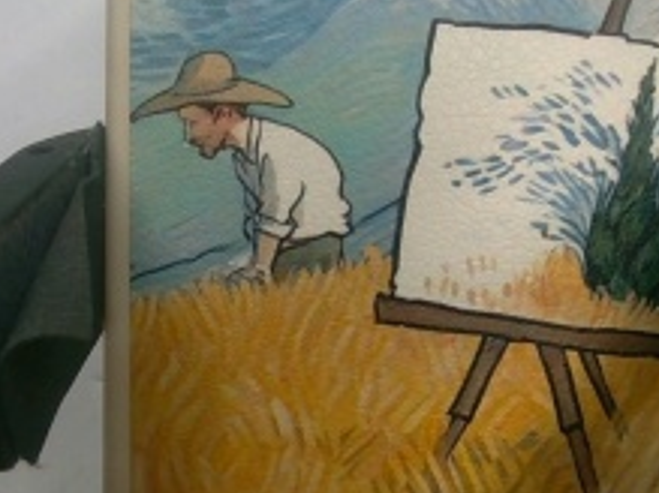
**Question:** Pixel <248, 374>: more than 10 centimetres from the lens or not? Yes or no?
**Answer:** No

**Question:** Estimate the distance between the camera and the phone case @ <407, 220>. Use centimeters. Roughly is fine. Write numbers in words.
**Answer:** Nine centimetres

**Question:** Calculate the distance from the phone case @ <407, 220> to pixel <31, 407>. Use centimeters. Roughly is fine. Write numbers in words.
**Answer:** Five centimetres

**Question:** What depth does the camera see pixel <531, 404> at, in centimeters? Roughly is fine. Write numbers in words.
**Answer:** Nine centimetres

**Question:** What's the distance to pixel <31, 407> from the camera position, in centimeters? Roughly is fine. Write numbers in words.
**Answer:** Seven centimetres

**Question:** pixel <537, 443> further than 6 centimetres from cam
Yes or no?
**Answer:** Yes

